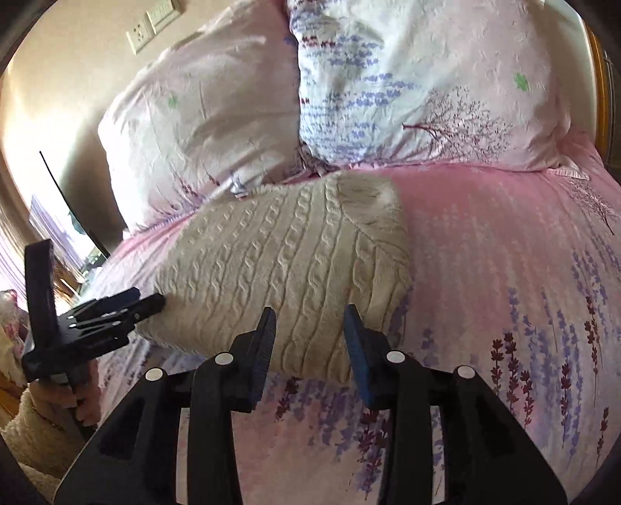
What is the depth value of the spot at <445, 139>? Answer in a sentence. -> The camera sees the spot at <445, 139> at a depth of 23.4 centimeters.
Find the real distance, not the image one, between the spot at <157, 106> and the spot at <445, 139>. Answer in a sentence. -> A straight line from the spot at <157, 106> to the spot at <445, 139> would be 43.5 centimeters long.
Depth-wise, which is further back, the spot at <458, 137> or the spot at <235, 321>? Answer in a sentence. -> Of the pair the spot at <458, 137> and the spot at <235, 321>, the one farther out is the spot at <458, 137>.
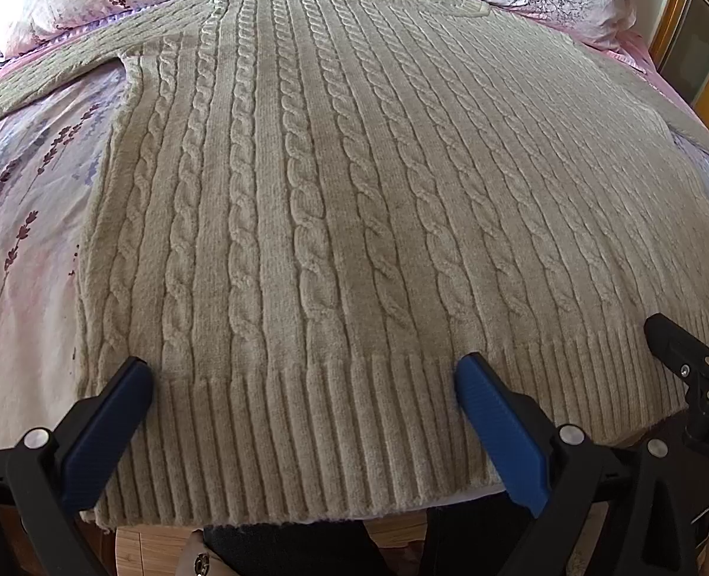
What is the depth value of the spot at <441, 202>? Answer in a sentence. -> The camera sees the spot at <441, 202> at a depth of 15.2 centimeters.
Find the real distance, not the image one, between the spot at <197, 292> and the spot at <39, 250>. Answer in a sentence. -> A straight line from the spot at <197, 292> to the spot at <39, 250> would be 9.6 centimeters long.
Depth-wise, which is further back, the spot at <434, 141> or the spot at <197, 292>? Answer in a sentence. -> Of the pair the spot at <434, 141> and the spot at <197, 292>, the one farther out is the spot at <434, 141>.
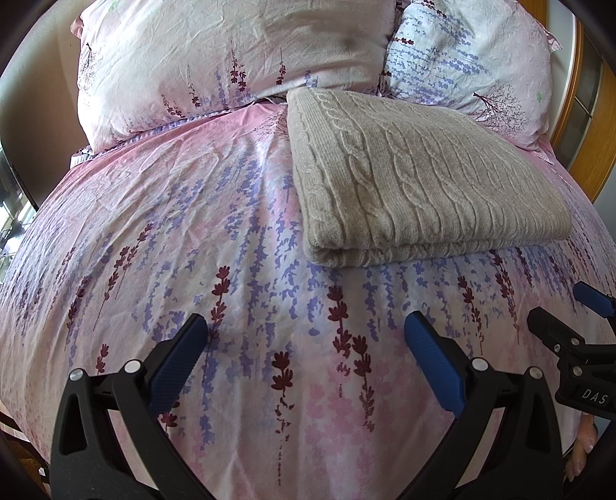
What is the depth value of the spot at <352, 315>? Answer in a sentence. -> The camera sees the spot at <352, 315> at a depth of 11.2 centimeters.
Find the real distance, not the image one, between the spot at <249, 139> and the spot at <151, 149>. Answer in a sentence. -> A straight line from the spot at <249, 139> to the spot at <151, 149> would be 14.5 centimeters long.
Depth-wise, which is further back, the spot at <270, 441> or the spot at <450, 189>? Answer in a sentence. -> Of the pair the spot at <270, 441> and the spot at <450, 189>, the one farther out is the spot at <450, 189>.
